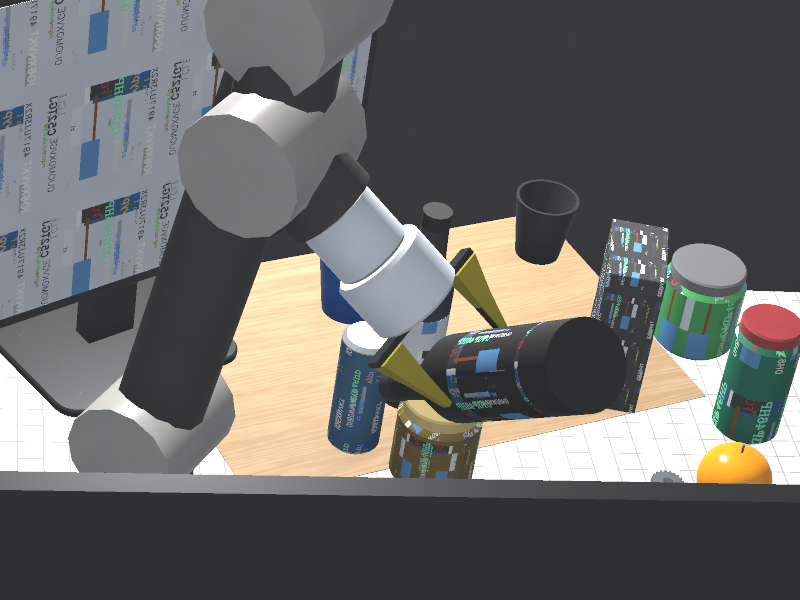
<question>Could you estimate how far the point at (x=603, y=274) is from the camera? In m, please. Roughly is fine. Number only.</question>
<answer>2.5</answer>
<question>What's the camera's distance to the can at (x=356, y=393)? In m, please. Roughly is fine. Number only.</question>
<answer>2.3</answer>
<question>The bottle at (x=523, y=371) vs the cup at (x=543, y=220): is the first one farther from the camera?</question>
<answer>no</answer>
<question>Let me know the depth of the point at (x=317, y=213). In m, please. Roughly is fine. Number only.</question>
<answer>1.9</answer>
<question>For the jar at (x=758, y=374) and the point at (x=425, y=502), which is farther from the camera?</question>
<answer>jar at (x=758, y=374)</answer>
<question>distance from camera to the point at (x=69, y=466)? In m, please. Roughly is fine. Number only.</question>
<answer>2.3</answer>
<question>Depth of the point at (x=219, y=222) from the viewer? In m, please. Roughly is fine. Number only.</question>
<answer>1.9</answer>
<question>Would you say the point at (x=384, y=120) is behind the point at (x=36, y=99), depth-wise, from the camera's view?</question>
<answer>yes</answer>
